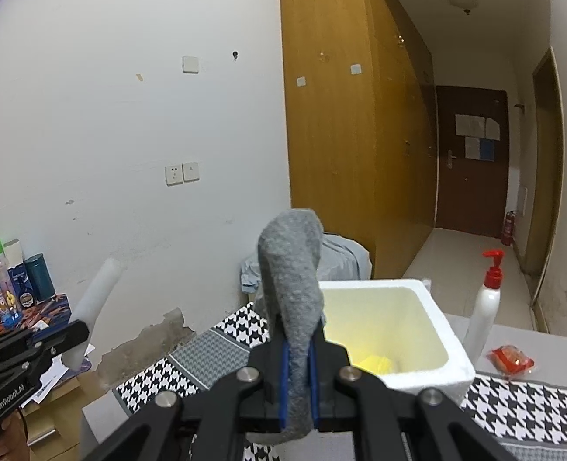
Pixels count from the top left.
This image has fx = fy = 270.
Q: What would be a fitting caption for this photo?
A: Gripper holding a grey cloth
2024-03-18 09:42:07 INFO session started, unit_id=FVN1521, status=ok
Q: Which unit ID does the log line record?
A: FVN1521
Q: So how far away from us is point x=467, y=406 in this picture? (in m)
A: Point x=467, y=406 sits about 0.247 m away.
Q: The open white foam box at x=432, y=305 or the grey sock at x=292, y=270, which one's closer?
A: Should be the grey sock.
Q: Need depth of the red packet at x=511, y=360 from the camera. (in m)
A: Somewhere near 0.276 m.
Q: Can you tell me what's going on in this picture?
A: A black gripper holds a fuzzy grey cloth item above a table with a checkered covering, next to a white box and a pump bottle, in a room with a tall wooden cabinet.
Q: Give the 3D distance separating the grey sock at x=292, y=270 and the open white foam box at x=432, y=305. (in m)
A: That's roughly 0.225 m.
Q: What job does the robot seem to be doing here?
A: Moving a grey cloth item
